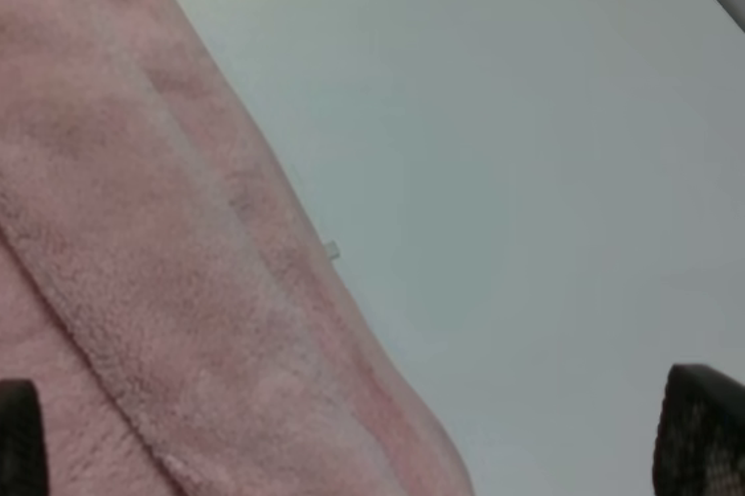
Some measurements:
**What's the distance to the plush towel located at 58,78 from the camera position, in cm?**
Approximately 21.5 centimetres

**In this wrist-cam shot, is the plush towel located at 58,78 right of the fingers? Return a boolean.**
False

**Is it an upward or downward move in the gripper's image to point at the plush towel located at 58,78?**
Up

